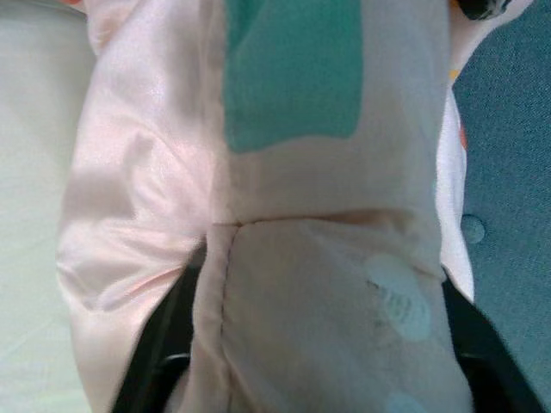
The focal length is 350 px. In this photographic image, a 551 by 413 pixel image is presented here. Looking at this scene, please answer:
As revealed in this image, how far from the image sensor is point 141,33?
0.333ft

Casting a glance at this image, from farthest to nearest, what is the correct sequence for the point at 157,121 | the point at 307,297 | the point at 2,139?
1. the point at 2,139
2. the point at 157,121
3. the point at 307,297

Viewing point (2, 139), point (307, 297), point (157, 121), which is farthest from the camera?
point (2, 139)

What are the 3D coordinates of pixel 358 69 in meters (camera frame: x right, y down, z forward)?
(0.015, -0.023, 0.061)

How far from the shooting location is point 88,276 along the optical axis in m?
0.118

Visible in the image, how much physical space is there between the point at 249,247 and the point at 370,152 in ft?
0.091

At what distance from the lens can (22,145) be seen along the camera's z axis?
1.109ft

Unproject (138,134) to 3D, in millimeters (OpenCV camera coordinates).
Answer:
(-42, -21, 107)

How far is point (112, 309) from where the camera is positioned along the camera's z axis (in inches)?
4.54

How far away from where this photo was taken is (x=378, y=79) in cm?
6.2

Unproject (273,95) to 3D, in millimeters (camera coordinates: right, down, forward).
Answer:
(0, -19, 64)

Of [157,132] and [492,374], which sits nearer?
[492,374]

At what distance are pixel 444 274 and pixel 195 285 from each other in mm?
51

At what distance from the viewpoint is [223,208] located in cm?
6.9

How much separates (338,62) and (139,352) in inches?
2.58

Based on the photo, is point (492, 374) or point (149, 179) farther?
point (149, 179)

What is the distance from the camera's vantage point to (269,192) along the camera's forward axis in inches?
2.56

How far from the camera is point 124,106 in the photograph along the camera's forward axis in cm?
10.7

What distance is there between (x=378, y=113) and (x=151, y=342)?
0.061 m

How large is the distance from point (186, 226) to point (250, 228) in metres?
0.046

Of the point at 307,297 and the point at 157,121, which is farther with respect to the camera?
the point at 157,121

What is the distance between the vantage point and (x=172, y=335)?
0.223ft

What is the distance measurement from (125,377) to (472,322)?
68 mm
